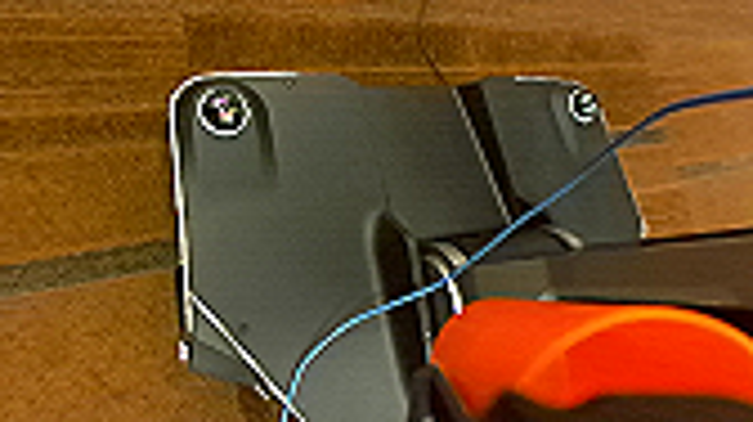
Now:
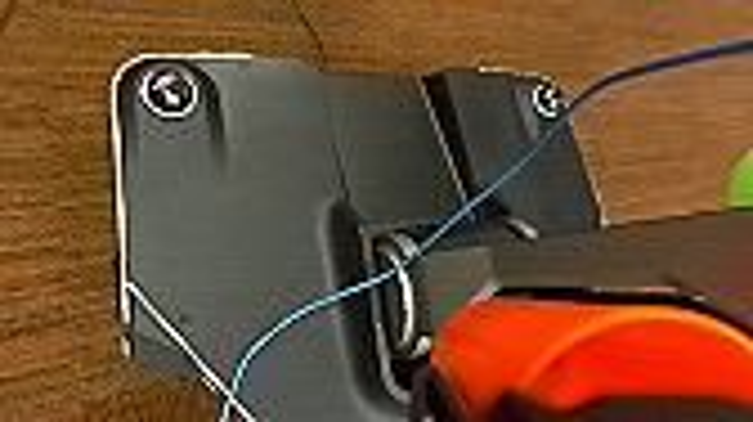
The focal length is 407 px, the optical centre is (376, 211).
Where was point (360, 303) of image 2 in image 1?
[410, 311]
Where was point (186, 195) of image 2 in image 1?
[240, 210]
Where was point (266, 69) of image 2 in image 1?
[311, 86]
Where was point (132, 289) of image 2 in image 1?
[195, 301]
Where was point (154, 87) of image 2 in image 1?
[208, 106]
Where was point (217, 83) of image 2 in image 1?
[266, 100]
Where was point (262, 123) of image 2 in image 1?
[308, 138]
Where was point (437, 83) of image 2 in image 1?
[472, 91]
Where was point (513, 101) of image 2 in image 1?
[549, 108]
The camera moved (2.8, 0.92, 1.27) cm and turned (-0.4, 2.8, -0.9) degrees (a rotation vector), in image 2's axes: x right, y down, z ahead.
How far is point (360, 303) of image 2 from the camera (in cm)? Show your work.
Same point in image 1: (410, 311)
Lens distortion: small
With the camera's turn undone = (410, 311) rotated by (0.4, -2.8, 0.9) degrees = (388, 308)
Parallax in x = 388 - 360 = 28 px
Pixels from centre = 388 - 376 = 12 px
Depth = (focal length × move right - pixels from centre × move ahead) / parallax = (407 × 2.8 - 12 × 1.27) / 28 = (1139.6 - 15.24) / 28 = 1124.36 / 28 = 40.2 cm
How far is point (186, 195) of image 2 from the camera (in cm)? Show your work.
Same point in image 1: (240, 210)
Lens distortion: small
With the camera's turn undone = (240, 210) rotated by (0.4, -2.8, 0.9) degrees = (218, 205)
Parallax in x = 218 - 186 = 32 px
Pixels from centre = 218 - 376 = -158 px
Depth = (focal length × move right - pixels from centre × move ahead) / parallax = (407 × 2.8 - (-158) × 1.27) / 32 = (1139.6 - (-200.66)) / 32 = 1340.26 / 32 = 41.9 cm
